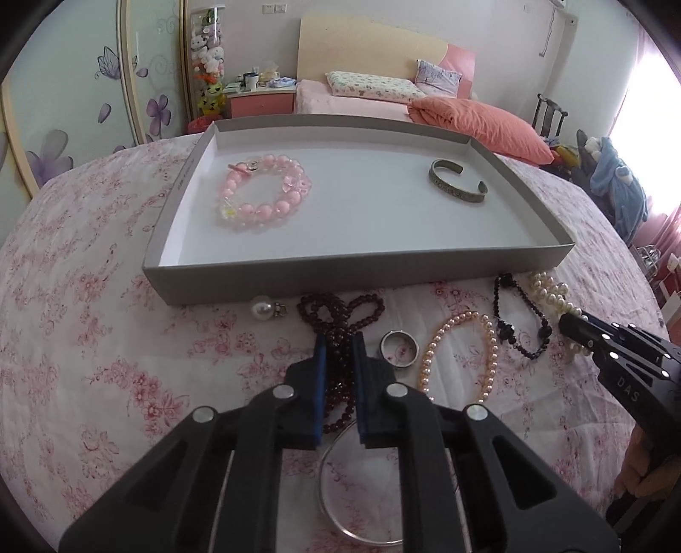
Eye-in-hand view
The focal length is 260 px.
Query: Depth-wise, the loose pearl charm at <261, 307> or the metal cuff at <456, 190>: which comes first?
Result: loose pearl charm
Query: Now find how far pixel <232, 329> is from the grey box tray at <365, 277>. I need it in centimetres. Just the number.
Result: 7.7
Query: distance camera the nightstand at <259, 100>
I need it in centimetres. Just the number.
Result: 141.3
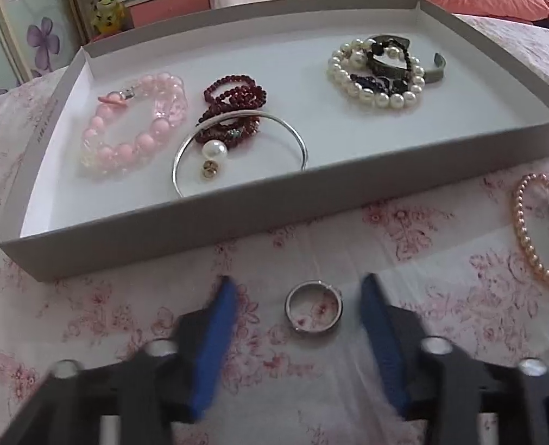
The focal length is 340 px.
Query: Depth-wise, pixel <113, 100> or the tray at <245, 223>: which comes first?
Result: tray at <245, 223>
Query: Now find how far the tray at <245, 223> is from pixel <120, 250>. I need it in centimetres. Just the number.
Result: 5.4
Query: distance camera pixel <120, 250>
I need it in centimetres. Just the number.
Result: 13.0
